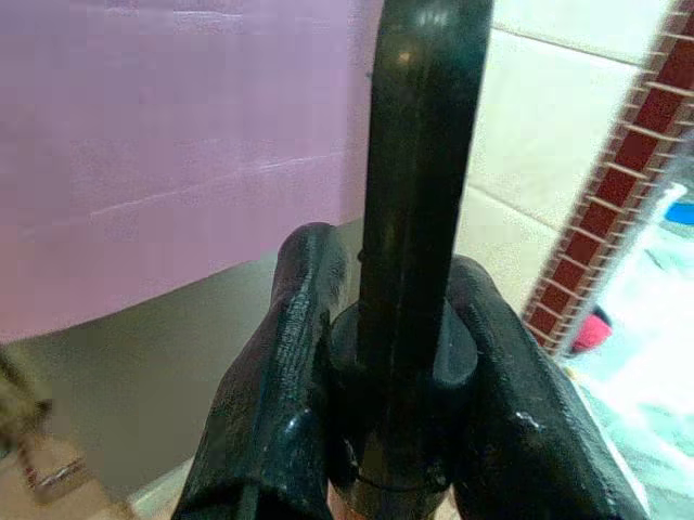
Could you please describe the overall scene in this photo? Black gripper parts occupy the lower centre, with a dark, glossy upright piece rising between them. A smooth pink or lilac panel fills the upper left above a grey area, and pale tiles are visible behind on the right. A dark red strip with pale crosswise lines runs diagonally down the right side, beside a bright, pale green and white area.
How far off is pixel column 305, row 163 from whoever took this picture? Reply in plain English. From the viewpoint of this photo, pixel column 305, row 163 is 21.3 in away.
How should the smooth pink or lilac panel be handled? It should be handled gently, without pressing the gripper's hard edges into it, as its surface may mark or crease.
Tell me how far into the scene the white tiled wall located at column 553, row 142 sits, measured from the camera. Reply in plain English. The camera is separated from the white tiled wall located at column 553, row 142 by 23.1 in.
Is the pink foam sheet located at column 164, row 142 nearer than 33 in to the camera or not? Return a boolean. True
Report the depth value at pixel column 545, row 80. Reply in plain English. Pixel column 545, row 80 has a depth from the camera of 22.3 in.
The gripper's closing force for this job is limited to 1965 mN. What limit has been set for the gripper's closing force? The closing force is limited to 1965 mN.
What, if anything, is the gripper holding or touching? Possibly the dark, glossy upright piece; unclear
